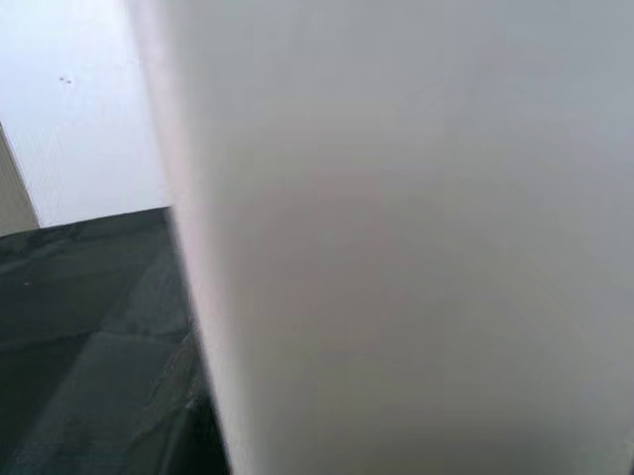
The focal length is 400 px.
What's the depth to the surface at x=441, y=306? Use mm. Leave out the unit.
62

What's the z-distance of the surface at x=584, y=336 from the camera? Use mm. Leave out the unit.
62

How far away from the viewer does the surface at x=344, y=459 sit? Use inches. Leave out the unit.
2.9

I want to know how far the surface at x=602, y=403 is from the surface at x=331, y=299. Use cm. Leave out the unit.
5.0

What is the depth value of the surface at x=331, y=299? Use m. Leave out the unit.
0.062

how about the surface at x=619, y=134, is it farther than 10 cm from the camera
no

